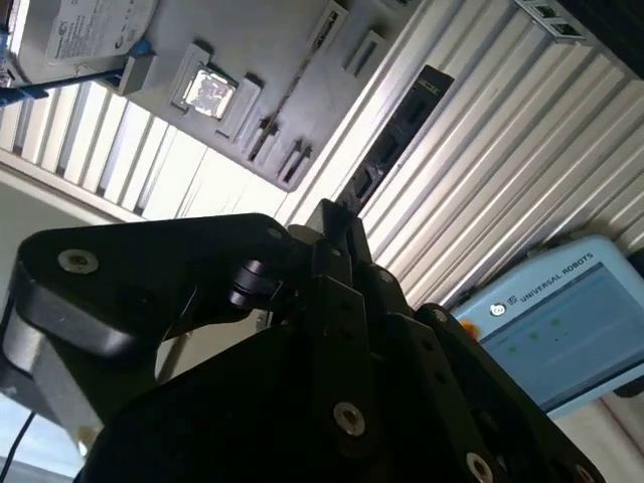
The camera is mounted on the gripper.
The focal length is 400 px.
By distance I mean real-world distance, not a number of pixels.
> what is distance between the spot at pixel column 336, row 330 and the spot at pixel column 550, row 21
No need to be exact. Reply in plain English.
Straight line: 13 inches.
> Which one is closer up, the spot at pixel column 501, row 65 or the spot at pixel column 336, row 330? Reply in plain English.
The spot at pixel column 336, row 330 is in front.
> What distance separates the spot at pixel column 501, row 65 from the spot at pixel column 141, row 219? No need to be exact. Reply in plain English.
Close to 14 inches.
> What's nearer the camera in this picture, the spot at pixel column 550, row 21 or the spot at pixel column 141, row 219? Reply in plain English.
Looks like the spot at pixel column 550, row 21.
